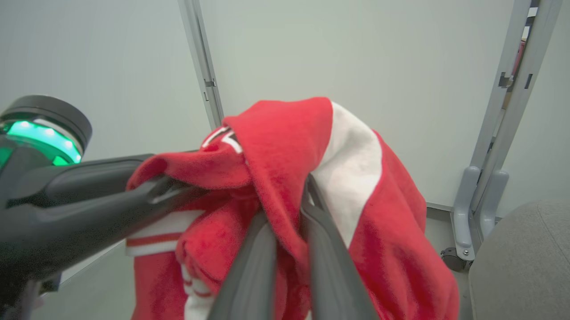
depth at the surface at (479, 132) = 62.5 centimetres
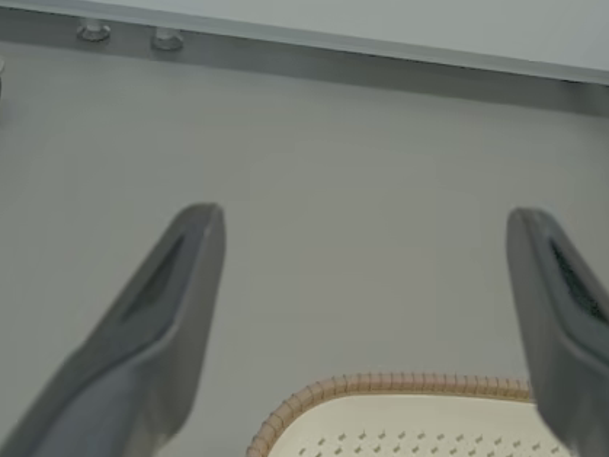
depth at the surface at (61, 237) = 71.5 centimetres
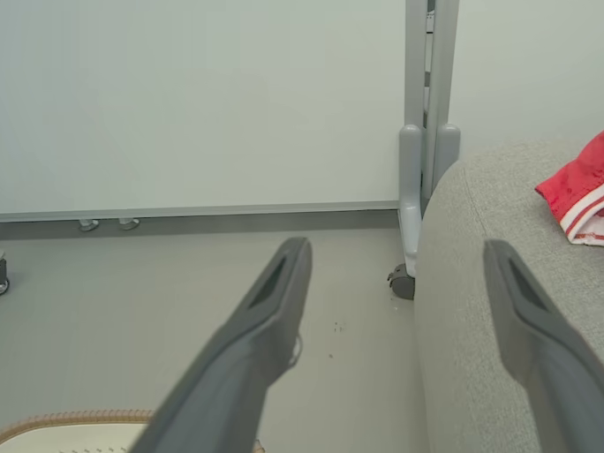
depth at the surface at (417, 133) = 79.4 centimetres
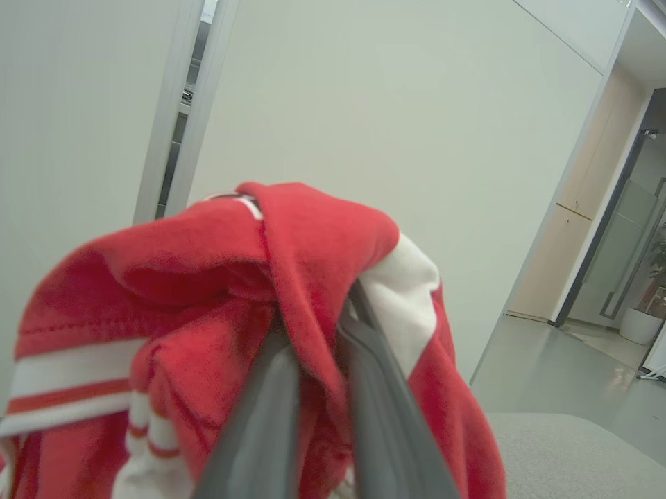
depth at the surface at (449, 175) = 83.0 centimetres
